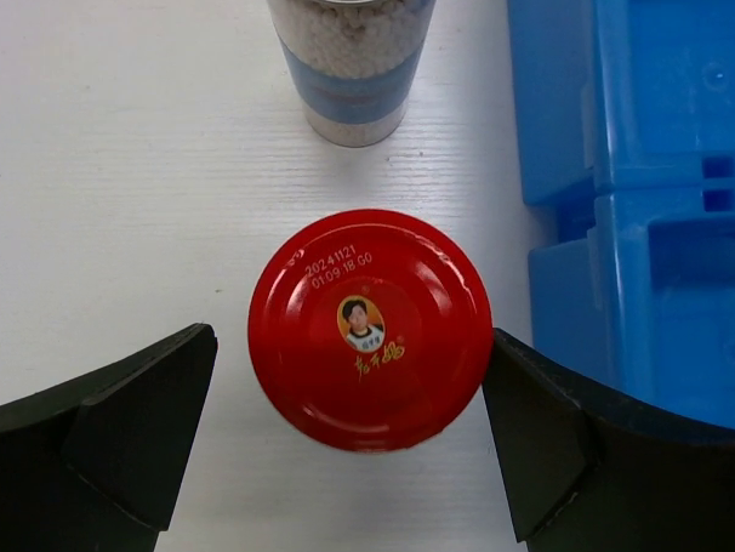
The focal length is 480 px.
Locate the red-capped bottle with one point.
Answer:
(370, 329)

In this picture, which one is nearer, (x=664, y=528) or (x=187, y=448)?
(x=664, y=528)

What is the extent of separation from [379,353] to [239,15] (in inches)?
8.88

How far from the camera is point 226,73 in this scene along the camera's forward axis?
0.26m

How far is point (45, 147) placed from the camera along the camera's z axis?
25.9 centimetres

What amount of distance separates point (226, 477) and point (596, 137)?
24.0 centimetres

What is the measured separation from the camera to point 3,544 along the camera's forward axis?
0.221 feet

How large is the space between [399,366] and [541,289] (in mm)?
140

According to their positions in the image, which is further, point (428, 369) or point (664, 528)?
point (428, 369)

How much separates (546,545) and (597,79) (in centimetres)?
13.8

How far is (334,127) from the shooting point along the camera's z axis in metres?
0.23

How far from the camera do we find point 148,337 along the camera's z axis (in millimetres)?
258

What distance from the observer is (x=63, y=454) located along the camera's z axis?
0.08 metres

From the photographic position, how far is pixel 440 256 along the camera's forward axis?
127 millimetres

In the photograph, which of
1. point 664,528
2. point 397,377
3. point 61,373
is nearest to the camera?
point 664,528

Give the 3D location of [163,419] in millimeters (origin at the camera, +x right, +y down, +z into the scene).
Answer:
(-50, 35, 114)

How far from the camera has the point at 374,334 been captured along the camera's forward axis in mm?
126

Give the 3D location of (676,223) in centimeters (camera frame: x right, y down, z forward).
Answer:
(9.9, -1.7, 15.3)

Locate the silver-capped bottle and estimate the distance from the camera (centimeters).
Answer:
[352, 61], 16.2 centimeters
